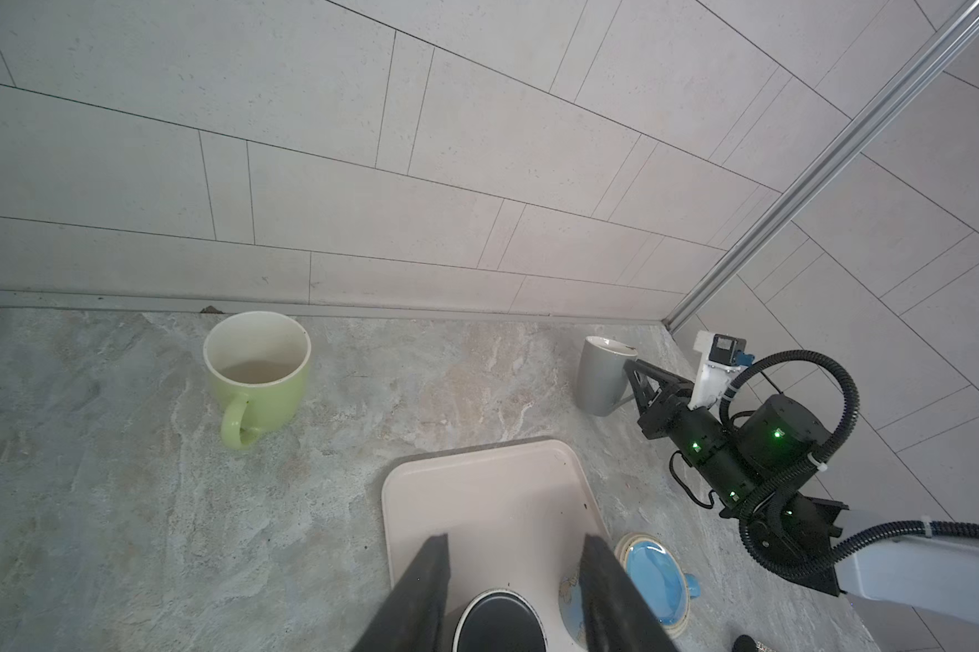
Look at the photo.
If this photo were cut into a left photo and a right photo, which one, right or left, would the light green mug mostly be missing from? right
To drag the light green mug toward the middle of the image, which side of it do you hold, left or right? right
